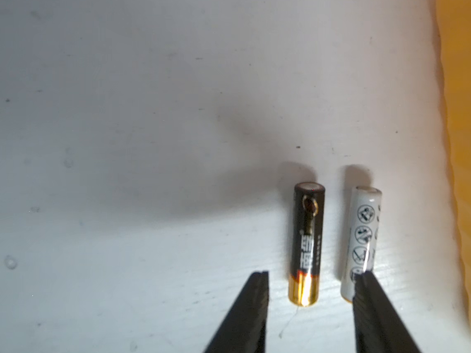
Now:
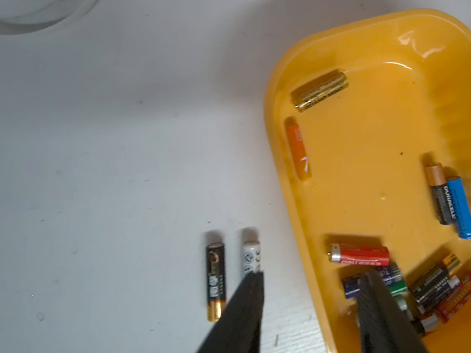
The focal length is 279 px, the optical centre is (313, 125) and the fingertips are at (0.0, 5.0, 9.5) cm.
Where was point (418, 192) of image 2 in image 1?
out of view
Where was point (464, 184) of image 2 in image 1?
out of view
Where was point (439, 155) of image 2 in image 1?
out of view
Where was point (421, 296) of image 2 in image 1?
out of view
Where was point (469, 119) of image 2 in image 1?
out of view
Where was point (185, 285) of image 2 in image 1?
[248, 244]
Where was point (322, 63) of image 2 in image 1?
out of view
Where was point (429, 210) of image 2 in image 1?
out of view
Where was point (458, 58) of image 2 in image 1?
out of view
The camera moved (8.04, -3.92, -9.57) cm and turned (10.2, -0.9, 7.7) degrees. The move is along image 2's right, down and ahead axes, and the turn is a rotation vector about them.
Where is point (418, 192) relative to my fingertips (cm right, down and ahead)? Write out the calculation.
Same point in image 1: out of view, so can't triangulate
Estimated depth ≈ 24.5 cm
Right of the camera ≈ 9.2 cm
Down from the camera ≈ 5.5 cm
Offset = (right, down, depth) - fingertips = (9.2, 5.5, 24.5) - (0.0, 5.0, 9.5) = (9.2, 0.5, 15.0) cm
Between the fingers? no
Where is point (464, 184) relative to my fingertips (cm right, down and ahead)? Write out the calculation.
Same point in image 1: out of view, so can't triangulate
Estimated depth ≈ 24.4 cm
Right of the camera ≈ 13.2 cm
Down from the camera ≈ 4.8 cm
Offset = (right, down, depth) - fingertips = (13.2, 4.8, 24.4) - (0.0, 5.0, 9.5) = (13.2, -0.2, 14.9) cm
Between the fingers? no
